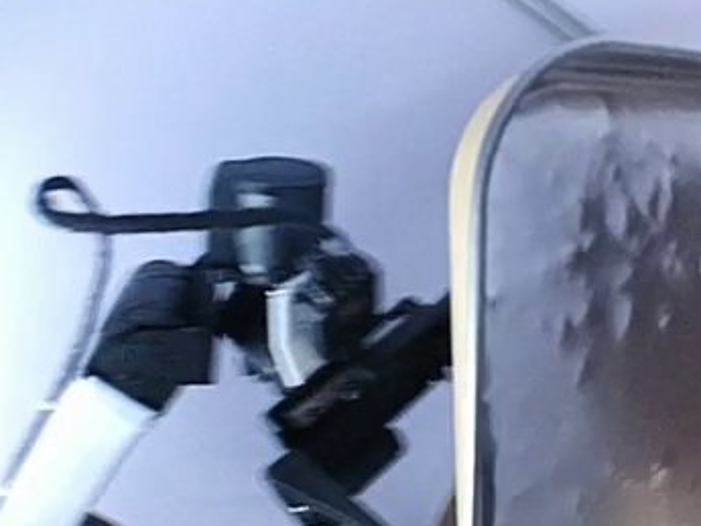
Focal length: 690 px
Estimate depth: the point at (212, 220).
36.7 cm.

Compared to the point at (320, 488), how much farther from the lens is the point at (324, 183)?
7.3 cm.

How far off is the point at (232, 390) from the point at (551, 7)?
58.6 cm.

